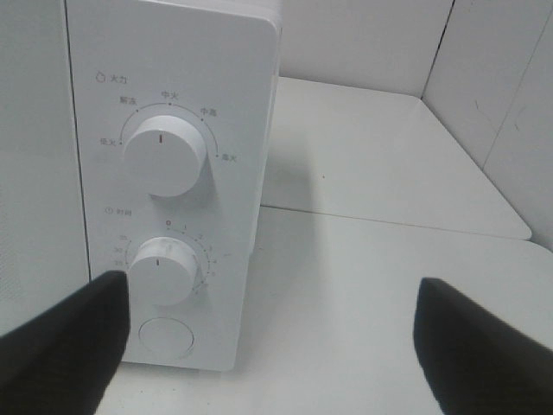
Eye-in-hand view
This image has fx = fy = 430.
* **estimated depth of the spot at pixel (225, 367) (centimetres):** 29.6
* **measured depth of the spot at pixel (60, 341) (centimetres):** 7.8
* **depth to the spot at pixel (3, 248) (centimetres):** 24.9
* **farther item, the spot at pixel (327, 326) vs the spot at pixel (200, 384):** spot at pixel (327, 326)
* **depth to the spot at pixel (219, 128) (centimetres):** 21.3
* **the spot at pixel (330, 284) z distance from camera (centimetres):** 41.6
